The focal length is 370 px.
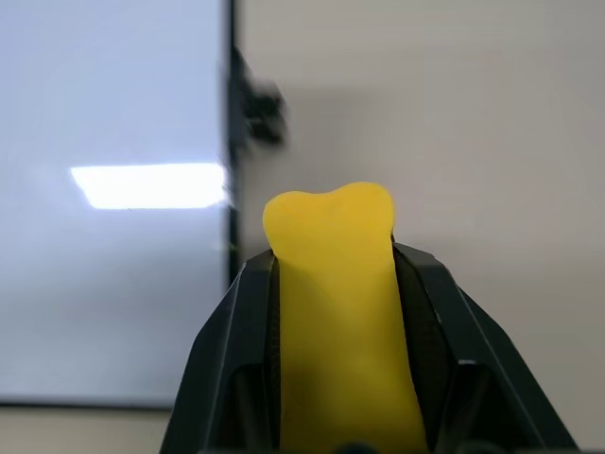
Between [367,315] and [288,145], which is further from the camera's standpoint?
[288,145]

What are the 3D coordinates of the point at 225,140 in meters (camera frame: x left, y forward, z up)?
(0.023, 0.119, 0.027)

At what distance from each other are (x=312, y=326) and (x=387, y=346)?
0.016 meters

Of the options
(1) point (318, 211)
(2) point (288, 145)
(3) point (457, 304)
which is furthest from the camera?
(2) point (288, 145)

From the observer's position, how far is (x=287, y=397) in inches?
3.07

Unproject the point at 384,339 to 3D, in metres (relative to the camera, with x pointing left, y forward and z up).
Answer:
(-0.019, 0.080, -0.024)

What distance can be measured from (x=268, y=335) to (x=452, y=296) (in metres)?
0.035

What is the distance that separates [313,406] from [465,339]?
0.111 feet

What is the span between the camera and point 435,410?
6.6cm

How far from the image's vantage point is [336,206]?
0.312 ft

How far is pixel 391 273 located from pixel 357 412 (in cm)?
3.0

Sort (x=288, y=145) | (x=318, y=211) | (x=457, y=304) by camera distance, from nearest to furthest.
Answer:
1. (x=457, y=304)
2. (x=318, y=211)
3. (x=288, y=145)

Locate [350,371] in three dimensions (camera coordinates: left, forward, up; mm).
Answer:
(-11, 78, -30)

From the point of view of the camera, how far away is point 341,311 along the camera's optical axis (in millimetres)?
82

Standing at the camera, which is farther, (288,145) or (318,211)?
(288,145)

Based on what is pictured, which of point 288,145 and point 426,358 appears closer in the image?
point 426,358

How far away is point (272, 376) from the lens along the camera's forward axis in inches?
2.53

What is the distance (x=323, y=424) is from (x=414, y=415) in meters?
0.018

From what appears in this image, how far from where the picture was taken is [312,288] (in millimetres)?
85

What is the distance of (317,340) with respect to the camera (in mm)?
80

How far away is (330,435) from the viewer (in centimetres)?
7.4

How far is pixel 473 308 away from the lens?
68 mm
